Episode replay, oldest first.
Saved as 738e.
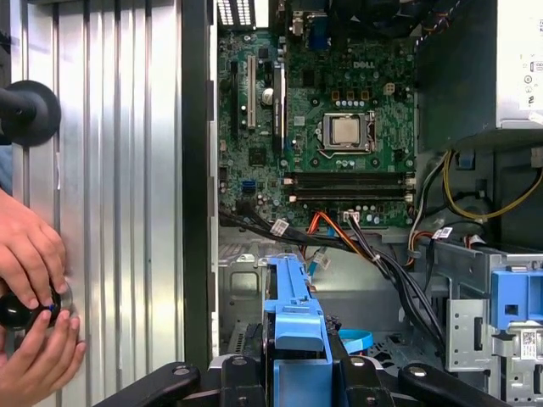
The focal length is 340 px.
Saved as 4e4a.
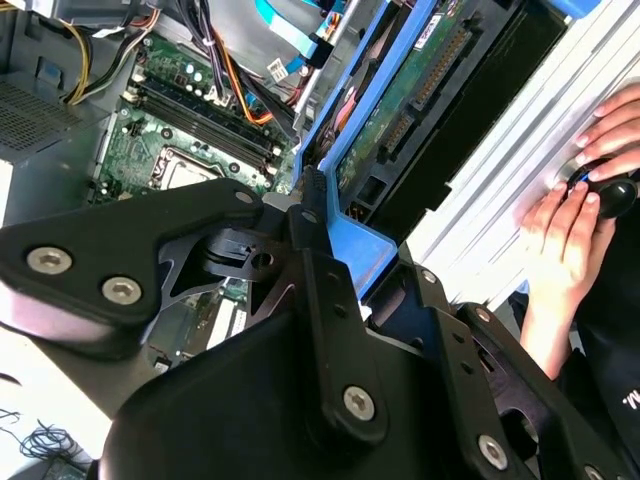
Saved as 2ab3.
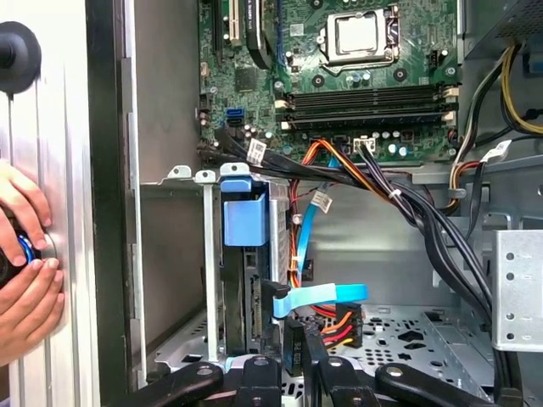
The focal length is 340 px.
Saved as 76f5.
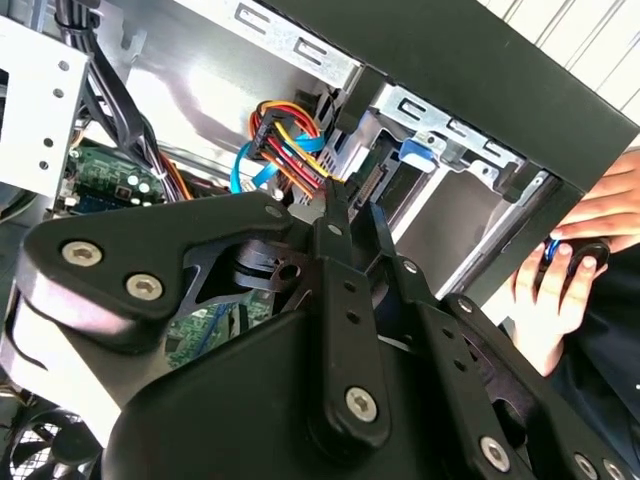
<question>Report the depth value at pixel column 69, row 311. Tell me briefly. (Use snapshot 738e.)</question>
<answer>43.5 cm.</answer>
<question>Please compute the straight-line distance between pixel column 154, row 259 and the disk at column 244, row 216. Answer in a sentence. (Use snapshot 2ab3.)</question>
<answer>I get 10.1 cm.</answer>
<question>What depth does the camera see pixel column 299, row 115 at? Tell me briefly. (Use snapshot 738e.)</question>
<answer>Somewhere near 41.6 cm.</answer>
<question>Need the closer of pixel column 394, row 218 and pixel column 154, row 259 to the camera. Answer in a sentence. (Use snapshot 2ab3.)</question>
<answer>It looks like pixel column 154, row 259 is nearer.</answer>
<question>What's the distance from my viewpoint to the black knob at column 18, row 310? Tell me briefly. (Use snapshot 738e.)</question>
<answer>Close to 38.4 cm.</answer>
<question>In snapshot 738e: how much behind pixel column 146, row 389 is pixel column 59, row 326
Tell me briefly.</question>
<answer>31.6 cm.</answer>
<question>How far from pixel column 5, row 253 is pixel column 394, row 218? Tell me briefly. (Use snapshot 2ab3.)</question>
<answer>Estimated: 40.6 cm.</answer>
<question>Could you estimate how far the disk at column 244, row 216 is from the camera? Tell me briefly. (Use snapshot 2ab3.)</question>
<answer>About 19.4 cm.</answer>
